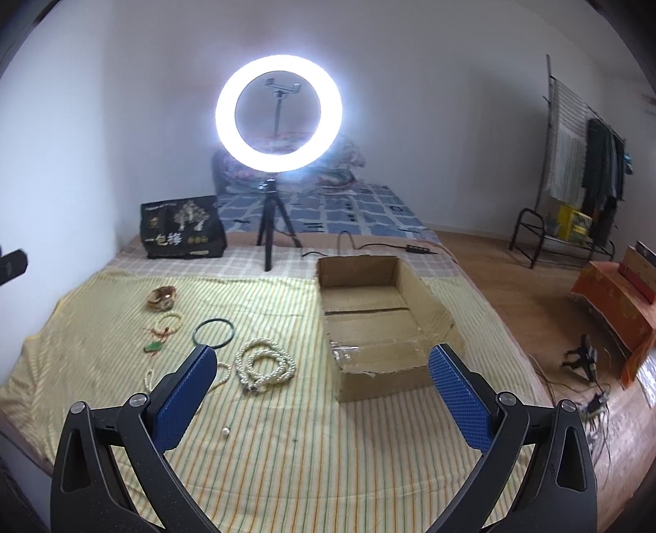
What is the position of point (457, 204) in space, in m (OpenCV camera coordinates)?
(1.058, -0.532, 1.729)

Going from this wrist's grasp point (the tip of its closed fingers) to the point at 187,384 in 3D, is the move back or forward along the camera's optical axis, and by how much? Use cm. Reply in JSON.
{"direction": "back", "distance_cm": 5.4}

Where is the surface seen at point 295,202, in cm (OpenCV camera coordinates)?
(-12.3, -31.4, 110.3)

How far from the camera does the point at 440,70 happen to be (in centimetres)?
120.3

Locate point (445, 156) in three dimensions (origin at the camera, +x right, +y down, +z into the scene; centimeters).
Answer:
(89.3, -84.6, 155.1)

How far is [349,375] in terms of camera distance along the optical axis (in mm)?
245

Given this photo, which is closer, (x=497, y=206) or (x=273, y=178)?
(x=273, y=178)

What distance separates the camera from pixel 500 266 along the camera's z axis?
136.5cm

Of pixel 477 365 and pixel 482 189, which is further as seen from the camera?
pixel 482 189

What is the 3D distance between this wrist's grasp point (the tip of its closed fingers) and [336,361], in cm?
14.2

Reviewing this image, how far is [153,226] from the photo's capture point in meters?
0.541

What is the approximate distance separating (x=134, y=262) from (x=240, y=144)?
0.420 m

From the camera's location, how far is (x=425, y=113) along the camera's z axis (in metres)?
1.401

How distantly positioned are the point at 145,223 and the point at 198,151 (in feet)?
2.136

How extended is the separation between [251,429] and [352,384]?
126 millimetres

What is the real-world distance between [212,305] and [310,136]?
0.383 meters

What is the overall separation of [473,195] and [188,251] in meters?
1.968

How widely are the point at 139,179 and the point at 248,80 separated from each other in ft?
1.707

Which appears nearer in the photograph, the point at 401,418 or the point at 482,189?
the point at 401,418

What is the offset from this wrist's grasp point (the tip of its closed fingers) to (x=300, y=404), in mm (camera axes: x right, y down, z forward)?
(-27, 120, 143)

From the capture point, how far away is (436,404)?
0.869 ft

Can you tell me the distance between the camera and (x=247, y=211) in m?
0.962

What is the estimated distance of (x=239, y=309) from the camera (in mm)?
418

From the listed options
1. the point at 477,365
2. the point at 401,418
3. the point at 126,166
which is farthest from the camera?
the point at 126,166

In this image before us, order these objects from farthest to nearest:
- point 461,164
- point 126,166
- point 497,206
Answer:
1. point 497,206
2. point 461,164
3. point 126,166

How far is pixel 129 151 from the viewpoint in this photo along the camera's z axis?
1.787 feet

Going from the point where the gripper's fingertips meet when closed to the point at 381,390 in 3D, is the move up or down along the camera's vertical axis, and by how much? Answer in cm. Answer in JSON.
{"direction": "down", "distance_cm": 10.3}
